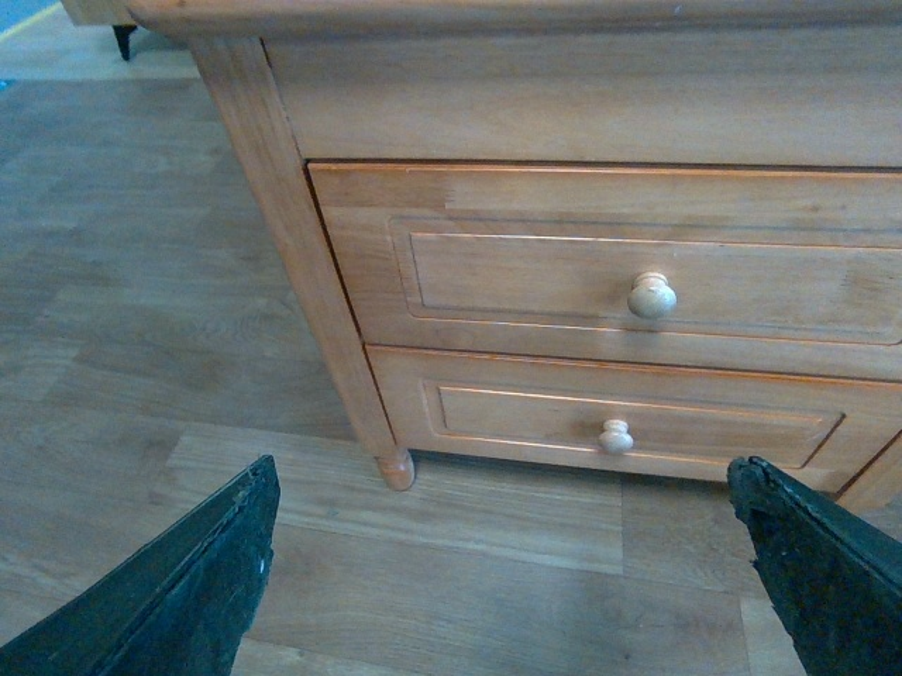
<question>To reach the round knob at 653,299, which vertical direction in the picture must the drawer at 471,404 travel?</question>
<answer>up</answer>
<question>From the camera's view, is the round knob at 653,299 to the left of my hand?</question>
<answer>nope</answer>
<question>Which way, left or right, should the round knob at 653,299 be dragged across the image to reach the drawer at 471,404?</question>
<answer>left</answer>
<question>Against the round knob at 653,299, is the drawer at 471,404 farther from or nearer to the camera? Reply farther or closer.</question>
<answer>farther</answer>
